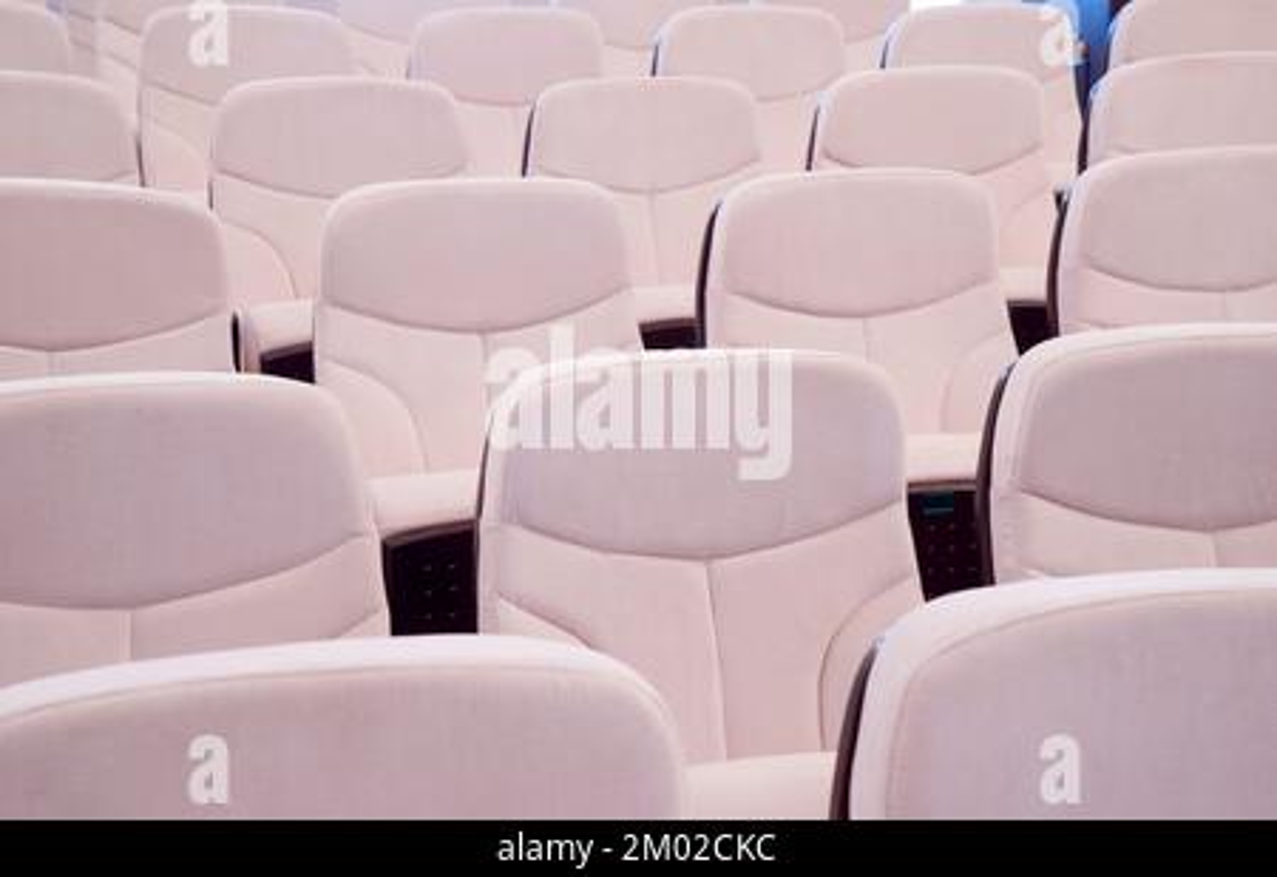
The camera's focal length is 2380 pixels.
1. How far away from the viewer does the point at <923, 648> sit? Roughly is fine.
The point at <923, 648> sits 216 centimetres from the camera.
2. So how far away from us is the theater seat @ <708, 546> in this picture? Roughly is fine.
Looking through the camera, the theater seat @ <708, 546> is about 297 centimetres away.
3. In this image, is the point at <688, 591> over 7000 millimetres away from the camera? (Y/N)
N.
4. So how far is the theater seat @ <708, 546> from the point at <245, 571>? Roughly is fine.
Going straight from the theater seat @ <708, 546> to the point at <245, 571> covers 57 centimetres.
